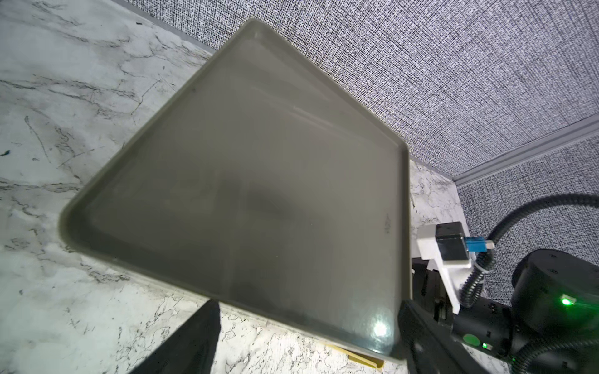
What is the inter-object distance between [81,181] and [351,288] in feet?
1.046

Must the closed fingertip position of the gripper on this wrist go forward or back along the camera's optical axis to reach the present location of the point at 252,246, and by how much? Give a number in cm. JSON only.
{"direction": "forward", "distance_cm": 2.4}

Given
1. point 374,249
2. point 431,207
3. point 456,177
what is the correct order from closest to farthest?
point 374,249
point 431,207
point 456,177

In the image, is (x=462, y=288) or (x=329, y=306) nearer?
(x=329, y=306)

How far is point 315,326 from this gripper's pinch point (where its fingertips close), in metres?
0.037

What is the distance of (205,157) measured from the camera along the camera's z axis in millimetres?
119

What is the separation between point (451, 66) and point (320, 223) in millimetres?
536

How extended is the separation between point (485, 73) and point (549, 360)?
1.724 ft

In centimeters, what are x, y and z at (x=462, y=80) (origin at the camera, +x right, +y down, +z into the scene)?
(37.7, -24.3, 49.6)

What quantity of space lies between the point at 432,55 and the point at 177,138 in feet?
1.788

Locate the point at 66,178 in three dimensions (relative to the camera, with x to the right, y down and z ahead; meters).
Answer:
(-0.273, -0.012, 0.239)

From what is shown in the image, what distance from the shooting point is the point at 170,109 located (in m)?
0.113

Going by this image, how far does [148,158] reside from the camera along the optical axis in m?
0.102

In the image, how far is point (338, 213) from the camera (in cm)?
15.9

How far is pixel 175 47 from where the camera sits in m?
0.369

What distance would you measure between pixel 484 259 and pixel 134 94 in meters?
0.488

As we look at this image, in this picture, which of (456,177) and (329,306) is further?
(456,177)

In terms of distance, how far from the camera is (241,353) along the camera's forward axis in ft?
0.875

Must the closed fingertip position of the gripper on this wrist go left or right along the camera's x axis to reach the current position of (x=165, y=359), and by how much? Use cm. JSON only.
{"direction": "left", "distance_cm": 4.1}

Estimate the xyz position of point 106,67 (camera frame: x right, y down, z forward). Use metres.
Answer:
(-0.285, -0.164, 0.300)

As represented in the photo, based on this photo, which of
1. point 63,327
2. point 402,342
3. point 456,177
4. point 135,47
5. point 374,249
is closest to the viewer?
point 402,342

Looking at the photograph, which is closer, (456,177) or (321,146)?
(321,146)

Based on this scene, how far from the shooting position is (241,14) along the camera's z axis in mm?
393

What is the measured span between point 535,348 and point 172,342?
1.025 feet

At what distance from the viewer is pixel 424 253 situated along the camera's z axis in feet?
0.740

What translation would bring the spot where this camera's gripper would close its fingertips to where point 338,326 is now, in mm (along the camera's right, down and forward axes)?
(21, 30, 35)

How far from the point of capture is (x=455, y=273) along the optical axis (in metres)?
0.223
